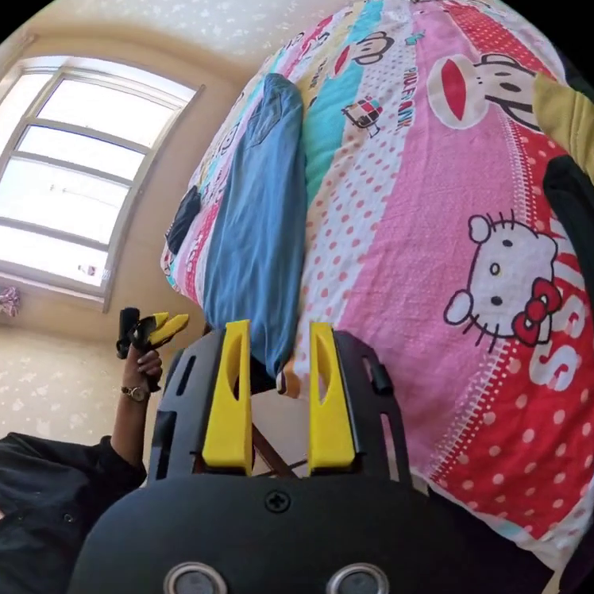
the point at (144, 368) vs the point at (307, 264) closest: the point at (307, 264)
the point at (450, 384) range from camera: 10.3 cm
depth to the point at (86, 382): 74.6 cm
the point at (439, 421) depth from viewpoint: 10.2 cm
